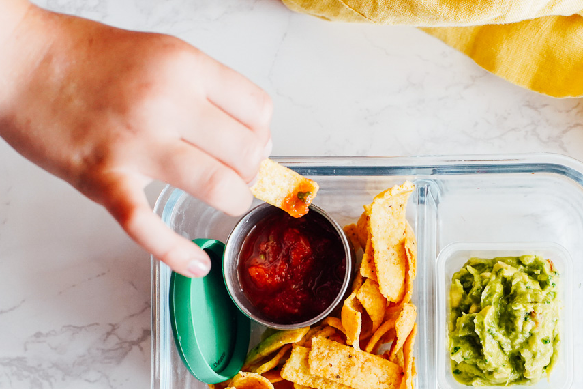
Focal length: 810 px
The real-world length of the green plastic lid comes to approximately 3 inches.
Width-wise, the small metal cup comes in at 2 inches.
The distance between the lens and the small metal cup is 15 inches.
